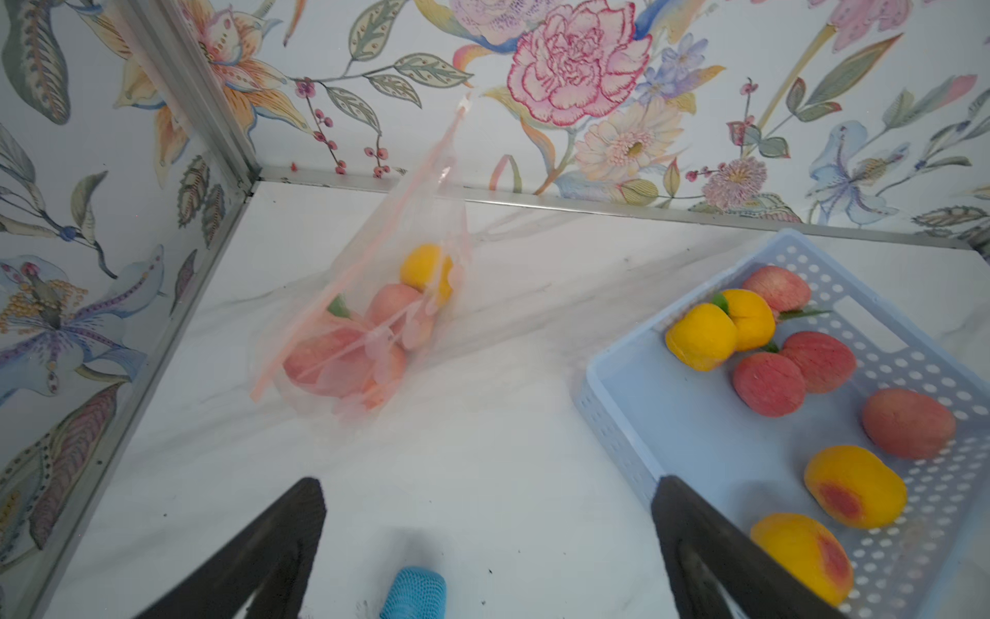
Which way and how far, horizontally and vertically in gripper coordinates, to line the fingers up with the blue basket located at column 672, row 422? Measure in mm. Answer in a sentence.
The alignment correction needed for the blue basket located at column 672, row 422 in the gripper's own frame is 187 mm right and 177 mm down.
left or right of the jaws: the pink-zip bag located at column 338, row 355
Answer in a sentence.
Aligning the TCP with the pink-zip bag located at column 338, row 355 requires a shift to the left.
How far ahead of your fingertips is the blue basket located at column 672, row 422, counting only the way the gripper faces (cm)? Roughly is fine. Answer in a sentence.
Along the gripper's pointing direction, the blue basket located at column 672, row 422 lies ahead of the fingertips by 20 cm.
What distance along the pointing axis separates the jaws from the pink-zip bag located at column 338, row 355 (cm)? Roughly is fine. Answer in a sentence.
Looking down the gripper's axis, the fingertips are behind the pink-zip bag located at column 338, row 355 by 13 cm.
